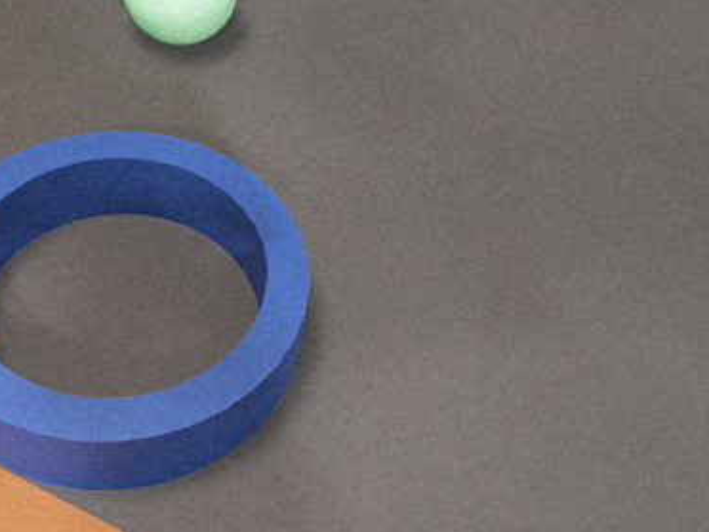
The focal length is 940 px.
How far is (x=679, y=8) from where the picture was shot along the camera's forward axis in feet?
1.288

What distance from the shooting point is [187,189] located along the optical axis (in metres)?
0.267

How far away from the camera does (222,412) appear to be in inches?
8.56

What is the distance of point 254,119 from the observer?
312 millimetres

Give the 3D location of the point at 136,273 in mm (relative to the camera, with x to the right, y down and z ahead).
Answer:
(-62, 2, 266)

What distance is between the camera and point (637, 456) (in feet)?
0.838

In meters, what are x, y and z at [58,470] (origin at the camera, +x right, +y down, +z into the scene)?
(-0.068, 0.047, 0.219)

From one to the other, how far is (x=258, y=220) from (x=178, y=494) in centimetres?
7.3

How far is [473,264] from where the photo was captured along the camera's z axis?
28.8cm

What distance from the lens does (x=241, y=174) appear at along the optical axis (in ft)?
0.863

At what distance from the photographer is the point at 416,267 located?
11.16 inches

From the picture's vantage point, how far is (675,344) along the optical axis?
0.922 ft

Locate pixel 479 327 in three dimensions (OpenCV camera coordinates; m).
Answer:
(0.036, 0.017, 0.273)
